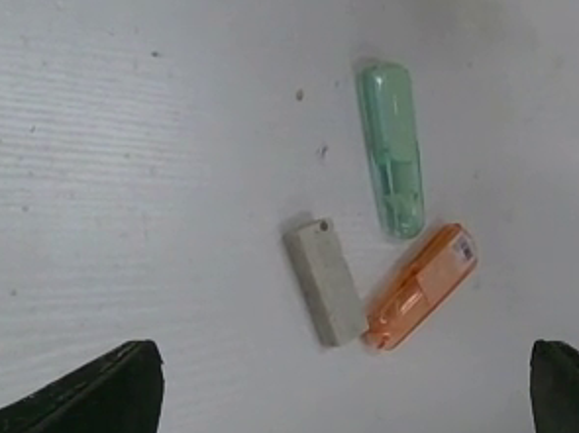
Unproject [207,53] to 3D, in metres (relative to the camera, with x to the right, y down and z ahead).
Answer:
(-0.033, -0.066, 0.326)

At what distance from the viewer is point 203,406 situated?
300mm

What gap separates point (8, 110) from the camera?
0.27m

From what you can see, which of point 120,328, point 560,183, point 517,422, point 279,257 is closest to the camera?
point 120,328

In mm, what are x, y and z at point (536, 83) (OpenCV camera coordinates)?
(154, -83, 470)

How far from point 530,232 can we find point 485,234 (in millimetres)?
44

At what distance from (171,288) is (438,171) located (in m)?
0.17

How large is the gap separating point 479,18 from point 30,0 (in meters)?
0.26

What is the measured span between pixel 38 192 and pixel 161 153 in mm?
51

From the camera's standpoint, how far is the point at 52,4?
0.29 m

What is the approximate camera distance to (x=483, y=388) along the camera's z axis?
40.2cm

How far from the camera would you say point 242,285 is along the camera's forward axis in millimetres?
319

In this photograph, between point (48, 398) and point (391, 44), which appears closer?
point (48, 398)

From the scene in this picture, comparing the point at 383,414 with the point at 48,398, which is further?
the point at 383,414

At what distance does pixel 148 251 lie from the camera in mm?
296

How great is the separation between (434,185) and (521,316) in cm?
9.8

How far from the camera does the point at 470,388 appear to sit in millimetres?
395

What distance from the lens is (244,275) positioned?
32.0 cm

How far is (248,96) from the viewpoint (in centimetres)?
33.5

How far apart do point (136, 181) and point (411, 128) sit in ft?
0.48

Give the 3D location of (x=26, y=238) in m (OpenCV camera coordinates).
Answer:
(-0.088, 0.008, 0.270)

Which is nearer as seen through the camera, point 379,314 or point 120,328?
point 120,328

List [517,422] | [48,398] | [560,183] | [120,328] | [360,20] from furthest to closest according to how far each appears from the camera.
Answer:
1. [560,183]
2. [517,422]
3. [360,20]
4. [120,328]
5. [48,398]
